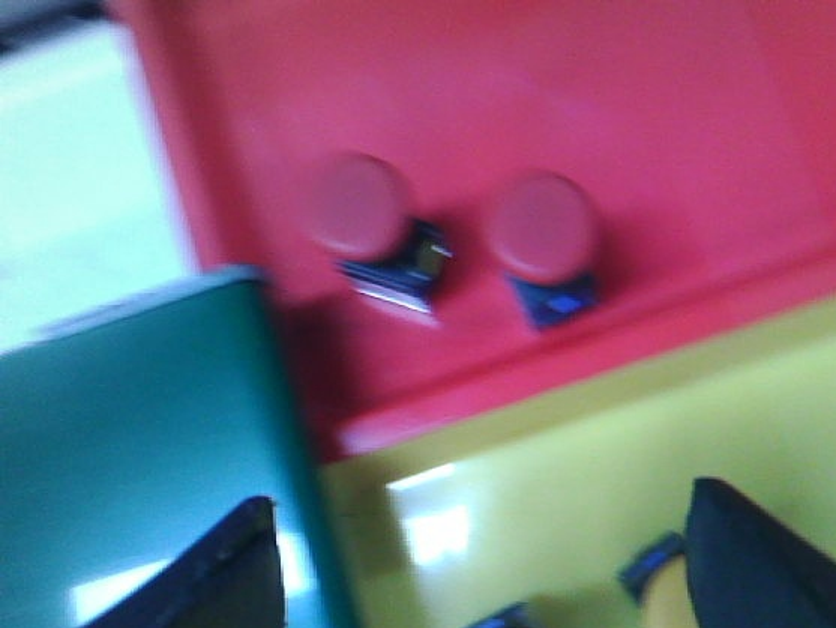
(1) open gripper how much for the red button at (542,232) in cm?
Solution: about 3.6 cm
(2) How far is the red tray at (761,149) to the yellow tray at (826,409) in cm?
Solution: about 11.4 cm
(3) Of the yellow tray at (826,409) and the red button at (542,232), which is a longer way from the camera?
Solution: the yellow tray
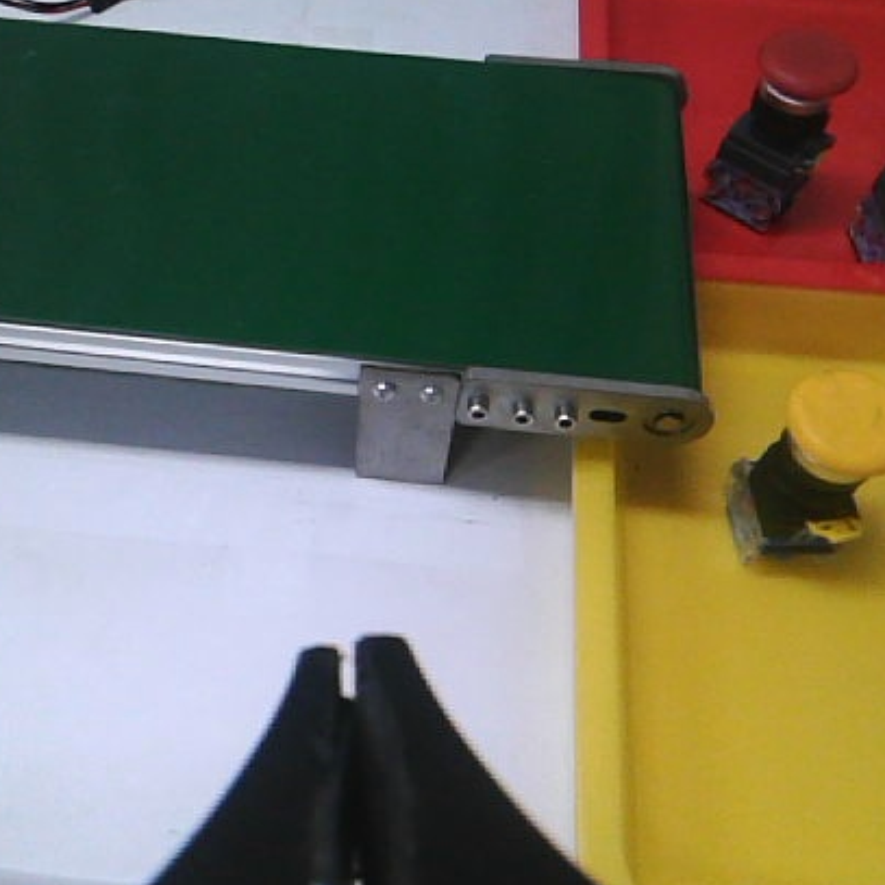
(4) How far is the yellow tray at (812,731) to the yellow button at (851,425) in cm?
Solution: about 10.3 cm
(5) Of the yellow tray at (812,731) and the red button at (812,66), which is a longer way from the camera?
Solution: the red button
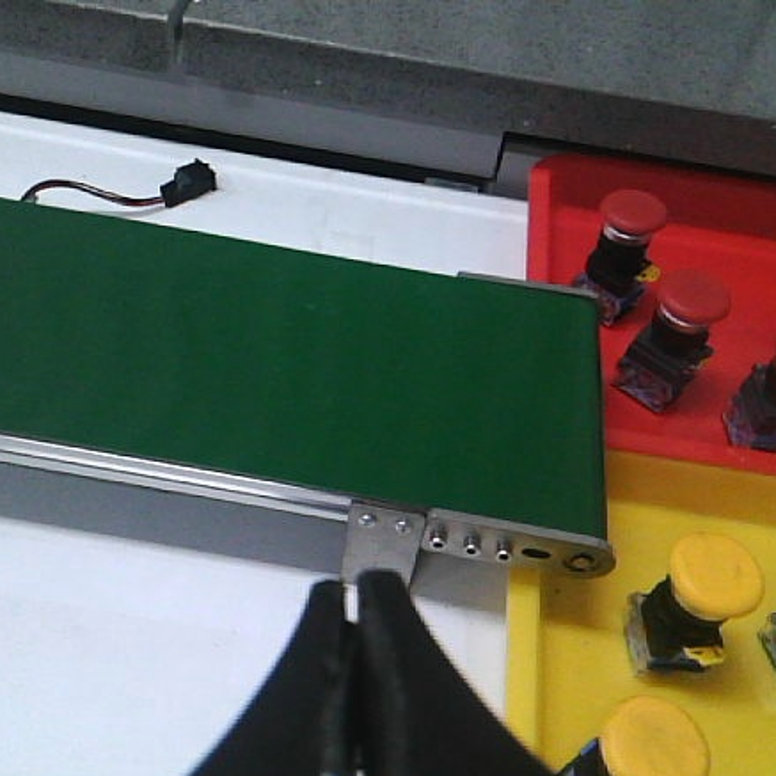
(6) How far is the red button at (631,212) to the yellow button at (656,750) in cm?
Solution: about 30.3 cm
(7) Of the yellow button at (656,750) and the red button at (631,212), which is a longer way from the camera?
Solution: the red button
